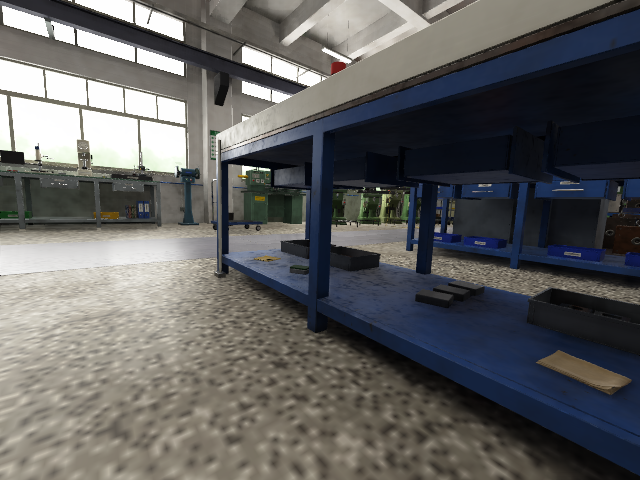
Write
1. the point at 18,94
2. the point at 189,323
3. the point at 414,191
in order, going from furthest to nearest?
the point at 18,94, the point at 414,191, the point at 189,323

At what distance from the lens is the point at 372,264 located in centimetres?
165.1

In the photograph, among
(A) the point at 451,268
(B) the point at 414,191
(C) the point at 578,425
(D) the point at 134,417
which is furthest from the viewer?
(B) the point at 414,191

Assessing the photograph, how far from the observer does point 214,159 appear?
616.2 cm

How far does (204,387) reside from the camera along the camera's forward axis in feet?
2.479

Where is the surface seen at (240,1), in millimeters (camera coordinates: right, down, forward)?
(-1498, -4493, 5331)

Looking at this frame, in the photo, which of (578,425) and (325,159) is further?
(325,159)

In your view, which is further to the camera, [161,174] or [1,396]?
[161,174]

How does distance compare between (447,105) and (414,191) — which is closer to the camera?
(447,105)

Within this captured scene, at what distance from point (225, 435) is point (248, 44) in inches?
286.24

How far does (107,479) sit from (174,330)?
0.613m

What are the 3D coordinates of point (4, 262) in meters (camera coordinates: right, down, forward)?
(-2.288, 0.163, 2.052)

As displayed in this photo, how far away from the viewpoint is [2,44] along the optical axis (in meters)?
4.346

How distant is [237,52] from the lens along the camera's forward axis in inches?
249.20

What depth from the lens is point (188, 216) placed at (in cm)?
574.6

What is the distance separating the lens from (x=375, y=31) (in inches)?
269.39

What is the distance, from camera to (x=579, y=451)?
23.37 inches

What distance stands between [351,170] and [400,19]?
6.856 meters

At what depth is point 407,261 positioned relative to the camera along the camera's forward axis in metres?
2.650

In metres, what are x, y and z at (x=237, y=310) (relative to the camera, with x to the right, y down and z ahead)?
(-0.380, 0.324, 1.302)

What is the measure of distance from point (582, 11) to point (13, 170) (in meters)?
6.031

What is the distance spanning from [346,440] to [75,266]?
229.0 centimetres

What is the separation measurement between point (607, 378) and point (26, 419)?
1.274 m
